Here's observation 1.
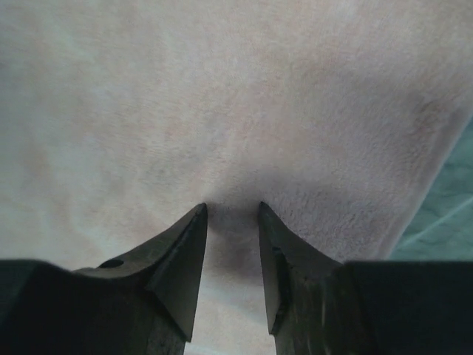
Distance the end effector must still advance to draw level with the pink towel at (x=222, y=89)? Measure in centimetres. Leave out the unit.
2.8
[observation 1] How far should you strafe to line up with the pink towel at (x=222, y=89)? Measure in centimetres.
0.4 left
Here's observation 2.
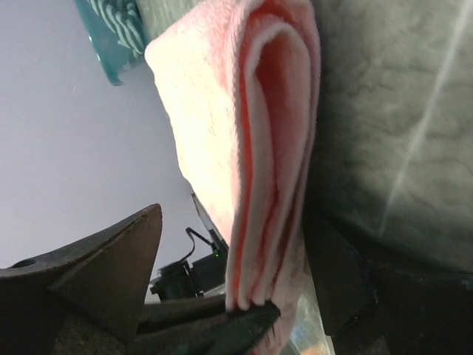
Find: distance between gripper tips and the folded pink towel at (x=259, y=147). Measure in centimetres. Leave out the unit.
5.7
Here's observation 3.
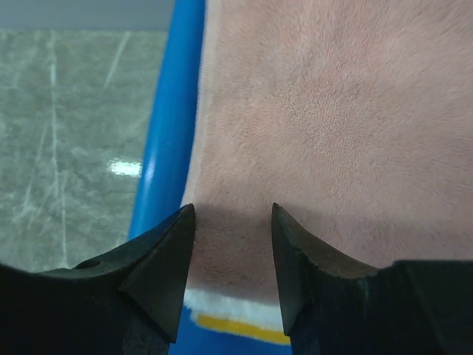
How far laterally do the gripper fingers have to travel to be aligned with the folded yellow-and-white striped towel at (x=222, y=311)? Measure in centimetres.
0.6 left
